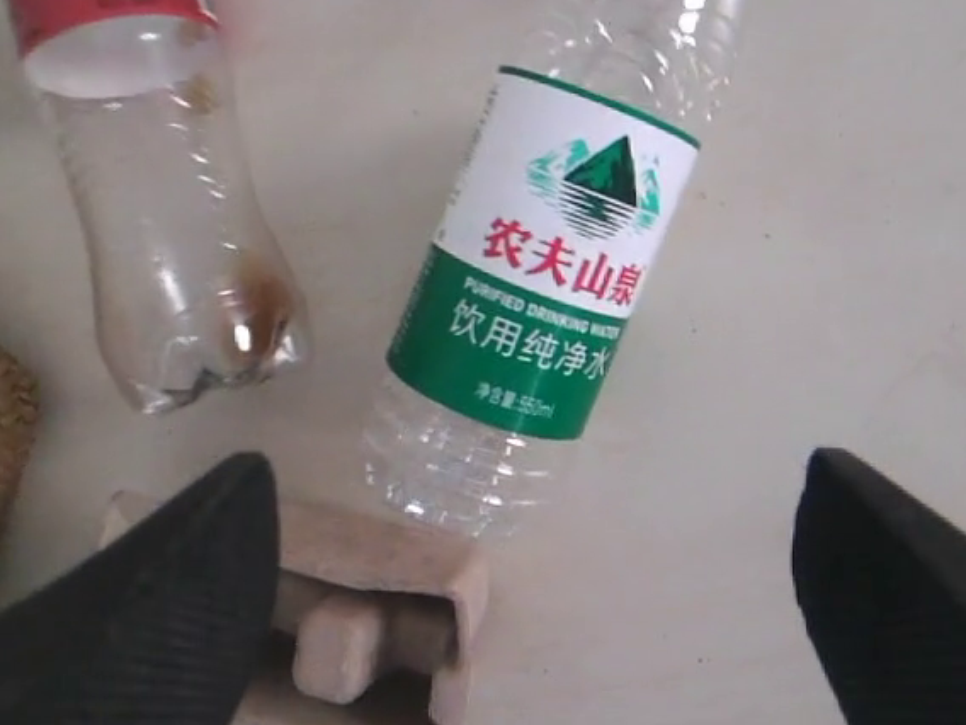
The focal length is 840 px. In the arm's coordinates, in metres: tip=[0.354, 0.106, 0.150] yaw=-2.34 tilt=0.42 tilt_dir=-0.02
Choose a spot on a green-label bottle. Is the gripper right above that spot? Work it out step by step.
Green-label bottle: at (555, 256)
Where the gripper would land: (671, 366)
Gap right in the image ≈ -0.024 m
Gap up in the image ≈ 0.035 m
Image right, in the arm's axes = (cos(yaw), sin(yaw)) = (cos(-2.34), sin(-2.34)) = (-0.696, -0.718)
Image up, in the arm's axes = (-sin(yaw), cos(yaw)) = (0.718, -0.696)
Move = gap right × image right + gap up × image up = -0.024 × (-0.696, -0.718) + 0.035 × (0.718, -0.696) = (0.042, -0.007) m
Target = tip + move = (0.354, 0.106) + (0.042, -0.007) = (0.396, 0.099) m
Length of the move = √(0.042² + (-0.007)²) = 0.043 m
Lined up (within 0.02 m)? 0.043 ≥ 0.02, so no
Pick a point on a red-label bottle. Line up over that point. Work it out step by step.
Red-label bottle: at (160, 188)
Where the gripper would land: (671, 366)
Gap right in the image ≈ -0.184 m
Gap up in the image ≈ 0.055 m
Image right, in the arm's axes = (cos(yaw), sin(yaw)) = (cos(-2.34), sin(-2.34)) = (-0.696, -0.718)
Image up, in the arm's axes = (-sin(yaw), cos(yaw)) = (0.718, -0.696)
Move = gap right × image right + gap up × image up = -0.184 × (-0.696, -0.718) + 0.055 × (0.718, -0.696) = (0.168, 0.094) m
Target = tip + move = (0.354, 0.106) + (0.168, 0.094) = (0.522, 0.200) m
Length of the move = √(0.168² + 0.094²) = 0.193 m
Already lined up (within 0.02 m)? 0.193 ≥ 0.02, so no
